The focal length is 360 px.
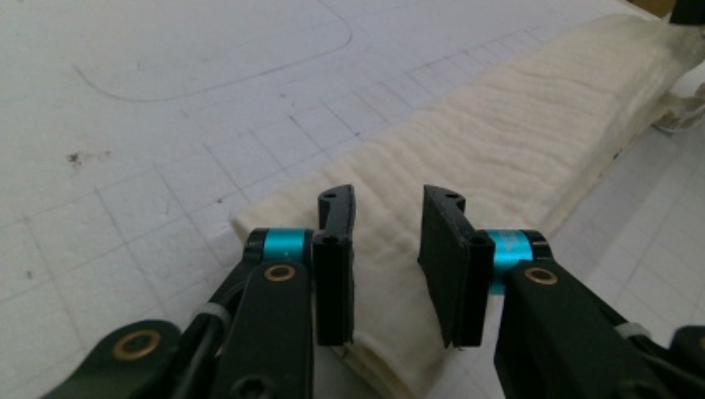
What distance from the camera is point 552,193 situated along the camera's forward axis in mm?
136

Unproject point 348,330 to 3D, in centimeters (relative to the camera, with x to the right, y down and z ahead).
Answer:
(-0.1, 2.8, 7.8)

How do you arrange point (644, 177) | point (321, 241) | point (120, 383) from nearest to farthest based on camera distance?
point (120, 383)
point (321, 241)
point (644, 177)

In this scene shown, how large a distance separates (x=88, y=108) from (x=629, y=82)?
26.3 centimetres

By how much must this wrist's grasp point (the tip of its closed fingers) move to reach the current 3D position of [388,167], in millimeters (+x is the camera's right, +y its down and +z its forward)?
(4, -20, 25)

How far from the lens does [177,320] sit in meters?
0.102

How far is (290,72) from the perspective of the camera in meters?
0.183

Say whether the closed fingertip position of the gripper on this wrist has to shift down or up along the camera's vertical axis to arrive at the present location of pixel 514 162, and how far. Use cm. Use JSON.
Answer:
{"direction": "up", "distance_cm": 2.3}

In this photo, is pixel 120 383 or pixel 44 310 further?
pixel 44 310

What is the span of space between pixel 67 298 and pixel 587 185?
8.19 inches

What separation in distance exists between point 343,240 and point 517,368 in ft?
0.132

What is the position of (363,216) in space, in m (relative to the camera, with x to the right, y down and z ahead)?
(0.003, 0.006, 0.117)

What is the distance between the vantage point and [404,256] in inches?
4.16

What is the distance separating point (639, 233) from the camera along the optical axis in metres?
0.165

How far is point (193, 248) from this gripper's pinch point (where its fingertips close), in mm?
62

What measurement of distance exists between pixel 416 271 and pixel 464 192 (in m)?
0.049

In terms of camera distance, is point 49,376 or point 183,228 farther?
point 183,228

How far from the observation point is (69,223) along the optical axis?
0.112m

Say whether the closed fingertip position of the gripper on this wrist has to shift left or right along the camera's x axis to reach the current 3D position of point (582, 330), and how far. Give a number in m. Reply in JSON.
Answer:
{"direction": "right", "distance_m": 0.026}

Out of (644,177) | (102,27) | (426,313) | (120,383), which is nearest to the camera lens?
(120,383)

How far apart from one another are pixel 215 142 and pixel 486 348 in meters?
0.124

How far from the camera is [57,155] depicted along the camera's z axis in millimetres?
126

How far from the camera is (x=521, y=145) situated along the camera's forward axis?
162 mm

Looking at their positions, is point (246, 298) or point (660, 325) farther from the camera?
point (660, 325)

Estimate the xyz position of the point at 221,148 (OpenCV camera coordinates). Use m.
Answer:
(-0.052, -0.020, 0.144)

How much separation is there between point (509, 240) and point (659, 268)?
0.411 ft

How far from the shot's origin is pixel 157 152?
0.136 metres
